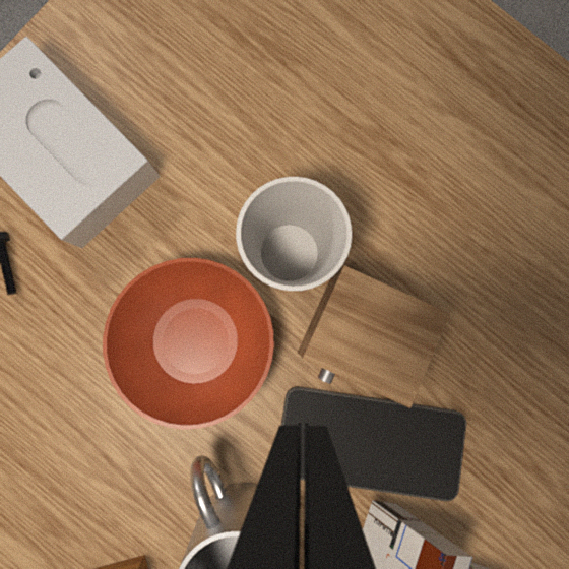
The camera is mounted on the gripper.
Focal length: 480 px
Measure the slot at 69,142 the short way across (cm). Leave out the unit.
3.4
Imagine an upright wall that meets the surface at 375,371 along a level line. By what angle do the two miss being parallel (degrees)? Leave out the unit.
90
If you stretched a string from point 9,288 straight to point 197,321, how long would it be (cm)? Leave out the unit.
15.7
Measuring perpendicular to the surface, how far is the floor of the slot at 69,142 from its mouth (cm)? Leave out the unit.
0.3
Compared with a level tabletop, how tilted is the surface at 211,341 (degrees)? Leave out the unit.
0
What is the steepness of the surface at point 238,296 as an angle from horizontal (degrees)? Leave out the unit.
52
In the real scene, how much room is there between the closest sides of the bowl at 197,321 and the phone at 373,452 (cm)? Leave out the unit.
3.5
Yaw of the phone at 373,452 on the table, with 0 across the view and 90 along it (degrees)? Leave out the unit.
9
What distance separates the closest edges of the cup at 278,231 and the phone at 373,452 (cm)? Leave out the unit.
8.5
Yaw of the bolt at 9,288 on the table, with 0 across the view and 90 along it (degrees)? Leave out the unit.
75
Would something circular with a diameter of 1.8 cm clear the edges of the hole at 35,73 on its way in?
no
